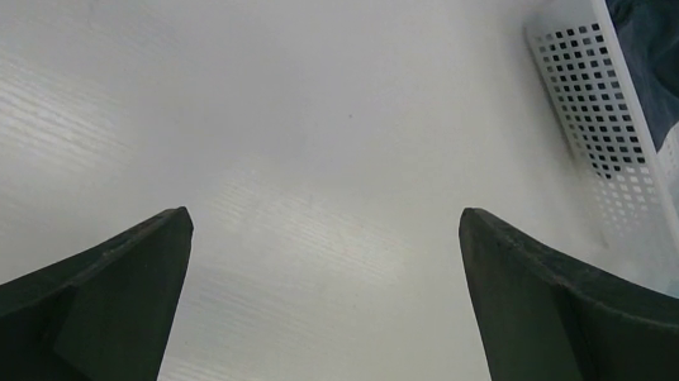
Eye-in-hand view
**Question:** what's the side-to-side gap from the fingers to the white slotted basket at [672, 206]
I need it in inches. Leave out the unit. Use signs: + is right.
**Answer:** 11.4

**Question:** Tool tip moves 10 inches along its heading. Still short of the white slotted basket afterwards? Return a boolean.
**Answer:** false

